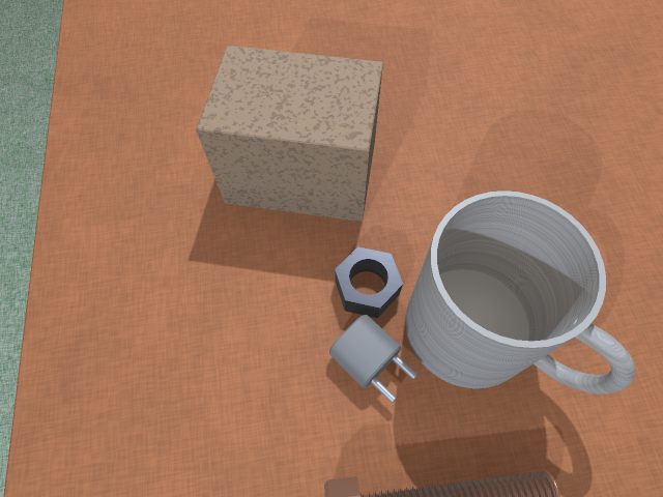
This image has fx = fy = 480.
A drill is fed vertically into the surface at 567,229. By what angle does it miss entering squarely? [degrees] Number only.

90

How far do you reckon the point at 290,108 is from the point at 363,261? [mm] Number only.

107

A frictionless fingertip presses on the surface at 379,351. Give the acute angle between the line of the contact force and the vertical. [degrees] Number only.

1

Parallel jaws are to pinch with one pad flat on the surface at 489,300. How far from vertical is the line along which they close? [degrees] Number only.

0

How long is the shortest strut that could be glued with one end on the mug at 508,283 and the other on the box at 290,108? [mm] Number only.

61

